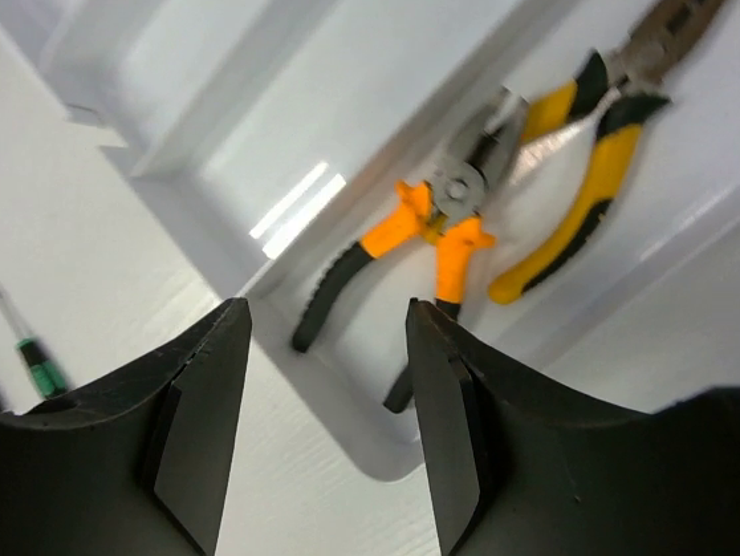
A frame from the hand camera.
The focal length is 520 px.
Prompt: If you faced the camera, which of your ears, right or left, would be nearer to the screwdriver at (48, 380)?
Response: Right.

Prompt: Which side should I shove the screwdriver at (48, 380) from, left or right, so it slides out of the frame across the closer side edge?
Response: Right.

